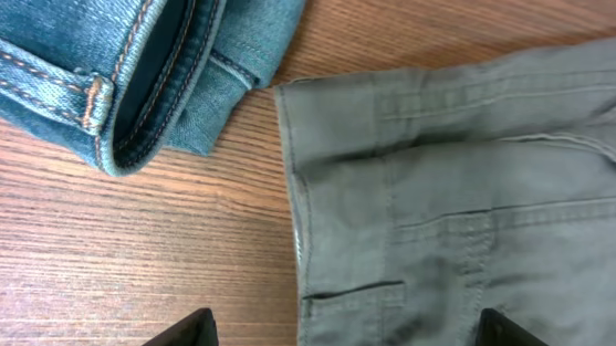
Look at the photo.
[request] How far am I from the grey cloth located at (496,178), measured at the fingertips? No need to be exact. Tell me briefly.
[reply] The separation between the fingertips and the grey cloth located at (496,178) measures 0.12 metres.
